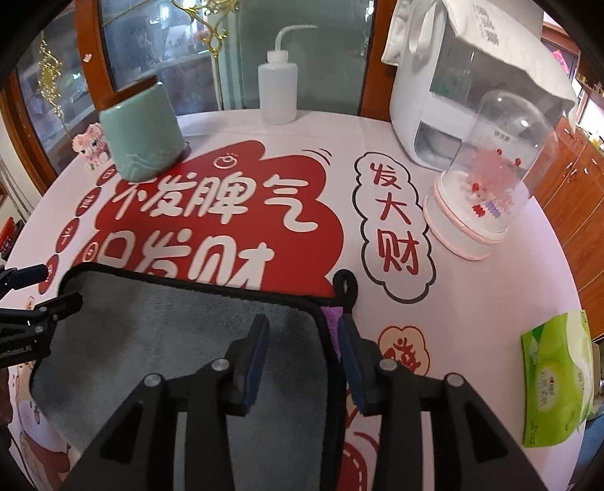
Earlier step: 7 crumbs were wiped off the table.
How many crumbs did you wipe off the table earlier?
I wiped 7 crumbs off the table.
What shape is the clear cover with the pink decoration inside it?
A dome, like a bell jar
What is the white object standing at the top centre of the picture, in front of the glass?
A plastic squeeze bottle with a bent spout
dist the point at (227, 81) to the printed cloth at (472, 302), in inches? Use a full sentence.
The point at (227, 81) and the printed cloth at (472, 302) sit about 22.4 inches from each other.
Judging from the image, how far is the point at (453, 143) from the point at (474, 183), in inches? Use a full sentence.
The direct distance between the point at (453, 143) and the point at (474, 183) works out to 3.9 inches.
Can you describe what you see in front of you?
I see a table with a pink cover printed with red and white Chinese characters, and a dark grey cloth with black edging lies on it near my gripper. Around the back and sides are a green cup-like container, a white squeeze bottle, a clear dome with a pink decoration inside, a white appliance and a green packet. Behind the table are wood-framed glass panels, with wooden cabinets off to the right.
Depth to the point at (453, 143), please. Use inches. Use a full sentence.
The camera is separated from the point at (453, 143) by 9.3 inches.
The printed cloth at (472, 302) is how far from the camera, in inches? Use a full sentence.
The printed cloth at (472, 302) appears at a camera distance of 7.0 inches.
